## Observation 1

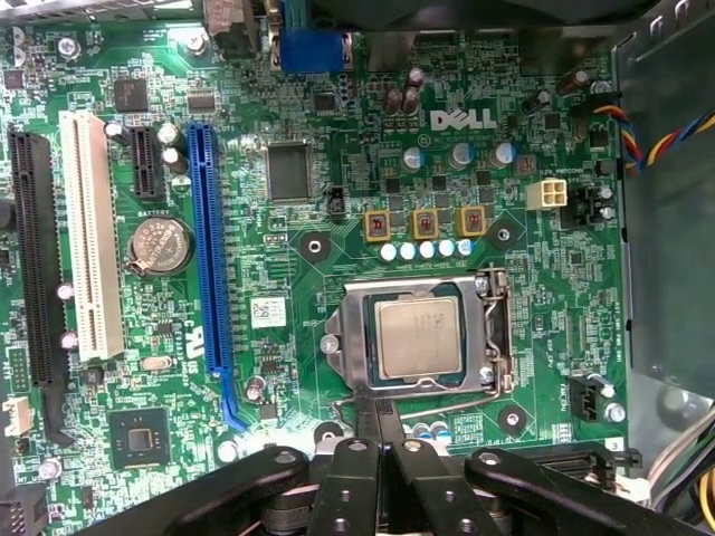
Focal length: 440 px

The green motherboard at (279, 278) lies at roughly 17.2cm from the camera.
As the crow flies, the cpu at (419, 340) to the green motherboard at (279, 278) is 5.9cm.
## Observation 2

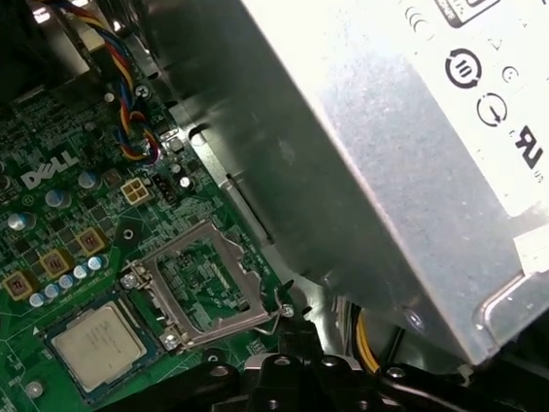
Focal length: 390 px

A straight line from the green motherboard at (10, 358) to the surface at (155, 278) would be 7.5cm long.
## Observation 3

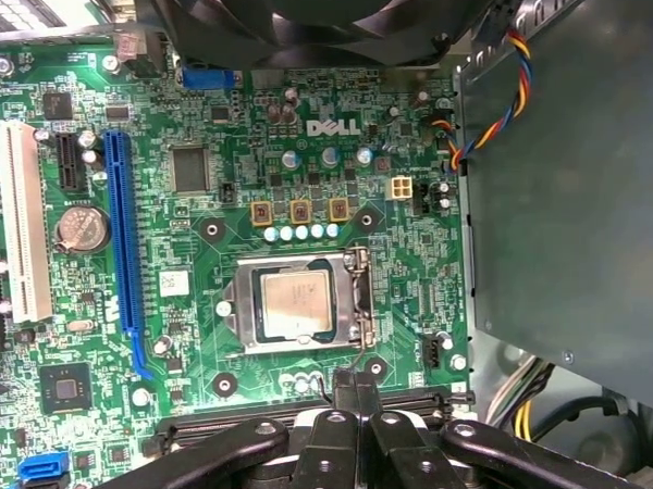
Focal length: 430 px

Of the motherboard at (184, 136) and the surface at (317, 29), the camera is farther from the motherboard at (184, 136).
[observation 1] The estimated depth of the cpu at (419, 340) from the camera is 17.1cm.
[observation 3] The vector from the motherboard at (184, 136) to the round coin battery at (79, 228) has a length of 6.3cm.
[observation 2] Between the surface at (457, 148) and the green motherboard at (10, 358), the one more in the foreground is the surface at (457, 148).
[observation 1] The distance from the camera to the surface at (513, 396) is 18.0cm.
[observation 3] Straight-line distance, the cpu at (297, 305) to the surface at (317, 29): 11.9cm.
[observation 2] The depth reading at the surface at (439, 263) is 6.0cm.
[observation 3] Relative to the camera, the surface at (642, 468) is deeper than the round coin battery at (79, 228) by 4.5cm.
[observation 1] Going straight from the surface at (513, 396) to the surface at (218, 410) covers 11.8cm.
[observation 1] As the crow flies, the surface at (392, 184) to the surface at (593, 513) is 12.4cm.
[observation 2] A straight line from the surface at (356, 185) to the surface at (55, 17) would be 16.3cm long.
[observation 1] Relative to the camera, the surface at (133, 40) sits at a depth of 16.5cm.
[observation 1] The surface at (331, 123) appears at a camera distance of 17.1cm.
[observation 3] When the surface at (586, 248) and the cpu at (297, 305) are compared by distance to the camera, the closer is the surface at (586, 248).
